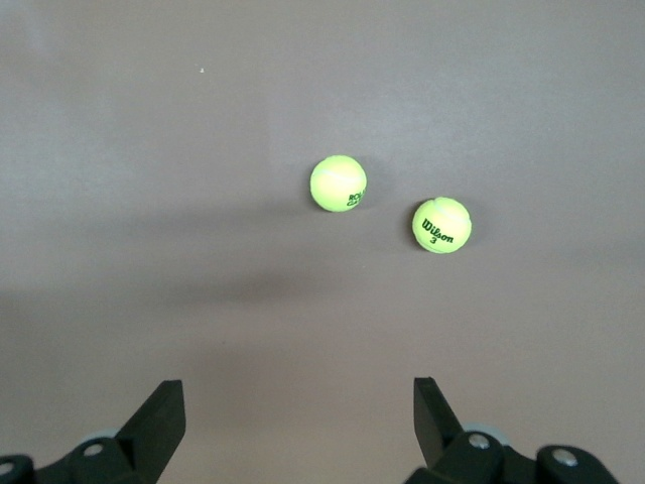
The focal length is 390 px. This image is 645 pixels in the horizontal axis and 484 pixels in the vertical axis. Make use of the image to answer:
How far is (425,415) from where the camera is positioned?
132mm

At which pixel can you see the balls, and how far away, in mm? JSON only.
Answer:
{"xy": [441, 225], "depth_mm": 447}

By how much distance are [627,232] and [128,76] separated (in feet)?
2.20

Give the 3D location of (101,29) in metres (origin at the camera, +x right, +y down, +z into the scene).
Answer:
(-0.276, -0.264, 0.477)

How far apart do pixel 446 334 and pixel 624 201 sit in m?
0.28

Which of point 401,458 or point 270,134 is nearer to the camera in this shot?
point 270,134

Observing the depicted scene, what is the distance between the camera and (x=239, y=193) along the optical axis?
0.51 metres

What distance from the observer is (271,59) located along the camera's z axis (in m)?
0.48

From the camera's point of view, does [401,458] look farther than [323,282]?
Yes

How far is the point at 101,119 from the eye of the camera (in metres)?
0.50

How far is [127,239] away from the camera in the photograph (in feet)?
1.73

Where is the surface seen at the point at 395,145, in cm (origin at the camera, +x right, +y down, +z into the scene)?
(8.9, -12.4, 49.3)

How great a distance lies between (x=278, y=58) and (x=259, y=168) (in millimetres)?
136

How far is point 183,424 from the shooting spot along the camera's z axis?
5.89 inches

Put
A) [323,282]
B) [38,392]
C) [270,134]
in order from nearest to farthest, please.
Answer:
[270,134] < [323,282] < [38,392]

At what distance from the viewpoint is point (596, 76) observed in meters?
0.47

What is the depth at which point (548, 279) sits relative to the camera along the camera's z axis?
52.0 centimetres

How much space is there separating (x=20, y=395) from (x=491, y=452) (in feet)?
2.33
